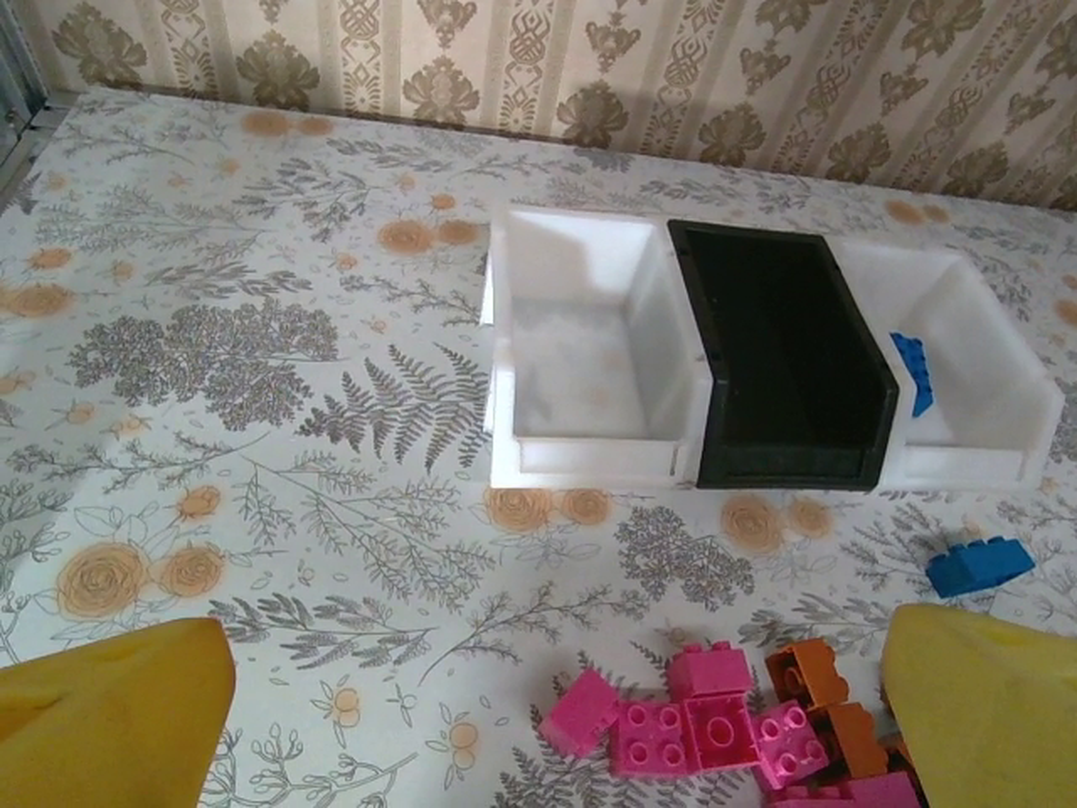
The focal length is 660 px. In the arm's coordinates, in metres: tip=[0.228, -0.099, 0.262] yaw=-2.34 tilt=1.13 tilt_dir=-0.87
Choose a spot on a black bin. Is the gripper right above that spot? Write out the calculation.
Black bin: pixel (791, 462)
Where the gripper would land: below the image
Gap right in the image ≈ 0.190 m
Gap up in the image ≈ 0.186 m
Image right, in the arm's axes = (cos(yaw), sin(yaw)) = (cos(-2.34), sin(-2.34)) = (-0.696, -0.718)
Image up, in the arm's axes = (-sin(yaw), cos(yaw)) = (0.718, -0.696)
Move = gap right · image right + gap up · image up = 0.190 · (-0.696, -0.718) + 0.186 · (0.718, -0.696) = (0.001, -0.266) m
New position = tip + move = (0.228, -0.099) + (0.001, -0.266) = (0.229, -0.365) m
Length of the move = √(0.001² + (-0.266)²) = 0.266 m
Lined up (within 0.02 m)? 0.266 ≥ 0.02, so no
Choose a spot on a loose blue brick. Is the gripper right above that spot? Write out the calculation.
Loose blue brick: pixel (980, 564)
Where the gripper would land: below the image
Gap right in the image ≈ 0.301 m
Gap up in the image ≈ 0.130 m
Image right, in the arm's axes = (cos(yaw), sin(yaw)) = (cos(-2.34), sin(-2.34)) = (-0.696, -0.718)
Image up, in the arm's axes = (-sin(yaw), cos(yaw)) = (0.718, -0.696)
Move = gap right · image right + gap up · image up = 0.301 · (-0.696, -0.718) + 0.130 · (0.718, -0.696) = (-0.116, -0.307) m
New position = tip + move = (0.228, -0.099) + (-0.116, -0.307) = (0.112, -0.406) m
Length of the move = √((-0.116)² + (-0.307)²) = 0.328 m
Lined up (within 0.02 m)? 0.328 ≥ 0.02, so no
